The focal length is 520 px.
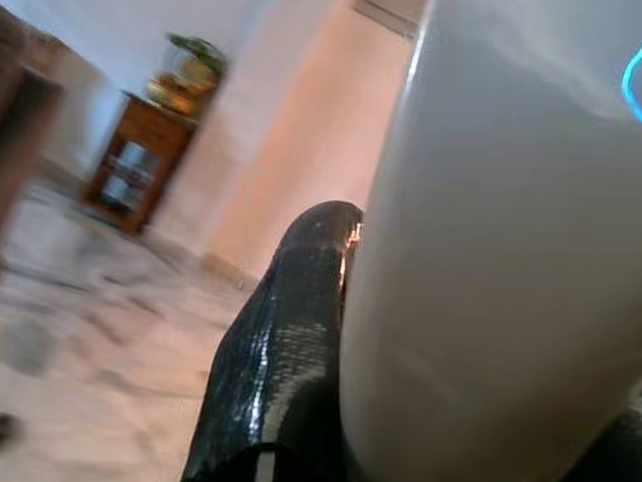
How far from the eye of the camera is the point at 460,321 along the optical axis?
0.221 feet

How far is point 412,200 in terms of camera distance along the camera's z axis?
68 mm

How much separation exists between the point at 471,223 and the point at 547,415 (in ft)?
0.09

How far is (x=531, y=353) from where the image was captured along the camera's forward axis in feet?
0.21

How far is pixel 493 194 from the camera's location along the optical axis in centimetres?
6.2

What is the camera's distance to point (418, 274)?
70 millimetres

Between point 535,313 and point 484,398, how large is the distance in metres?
0.01

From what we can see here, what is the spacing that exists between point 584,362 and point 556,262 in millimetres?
13

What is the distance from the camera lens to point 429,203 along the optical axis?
67mm

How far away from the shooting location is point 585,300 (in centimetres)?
6.1

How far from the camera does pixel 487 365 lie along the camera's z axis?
6.7cm

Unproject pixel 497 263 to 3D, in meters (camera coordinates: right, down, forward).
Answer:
(0.022, 0.003, 0.063)

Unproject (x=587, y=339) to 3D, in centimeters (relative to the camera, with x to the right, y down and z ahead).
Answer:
(3.2, 1.2, 6.2)

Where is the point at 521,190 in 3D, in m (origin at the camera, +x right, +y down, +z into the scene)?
(0.024, -0.006, 0.060)

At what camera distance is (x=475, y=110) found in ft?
0.20
